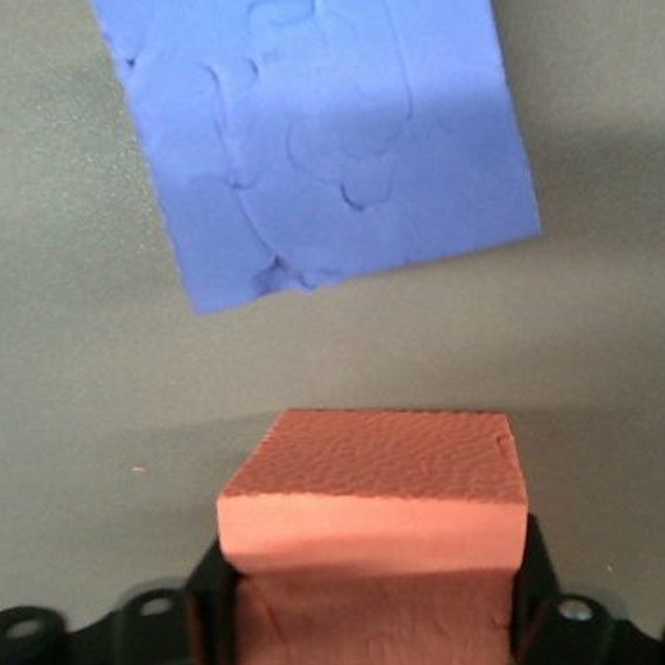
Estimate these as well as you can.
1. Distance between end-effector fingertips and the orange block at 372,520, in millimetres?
The distance from the fingertips to the orange block at 372,520 is 39 millimetres.
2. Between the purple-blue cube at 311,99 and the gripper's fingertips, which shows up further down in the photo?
The gripper's fingertips are further down in the photo.
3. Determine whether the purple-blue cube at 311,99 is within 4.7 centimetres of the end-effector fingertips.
No.
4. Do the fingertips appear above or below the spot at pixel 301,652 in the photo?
In the photo, the fingertips are above the spot at pixel 301,652.
